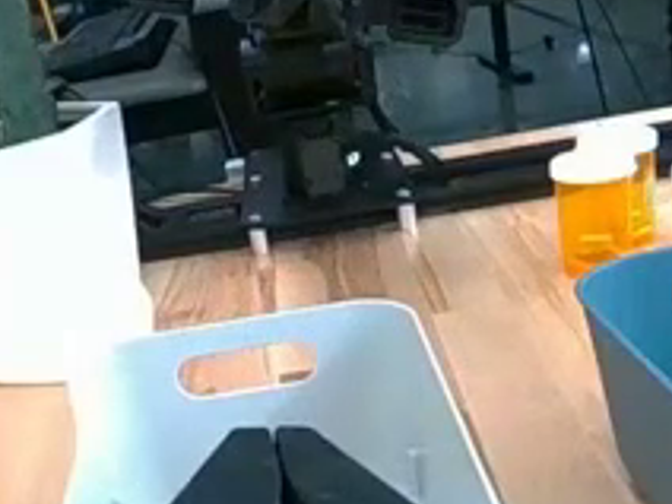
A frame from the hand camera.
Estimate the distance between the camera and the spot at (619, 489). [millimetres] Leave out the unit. 416
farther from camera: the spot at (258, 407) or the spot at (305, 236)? spot at (305, 236)
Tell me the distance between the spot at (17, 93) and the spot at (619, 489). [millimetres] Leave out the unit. 369
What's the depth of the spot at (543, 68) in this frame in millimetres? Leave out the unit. 3624
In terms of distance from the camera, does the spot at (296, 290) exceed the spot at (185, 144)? no
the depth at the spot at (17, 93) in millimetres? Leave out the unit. 562
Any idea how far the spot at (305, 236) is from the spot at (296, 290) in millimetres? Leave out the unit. 96
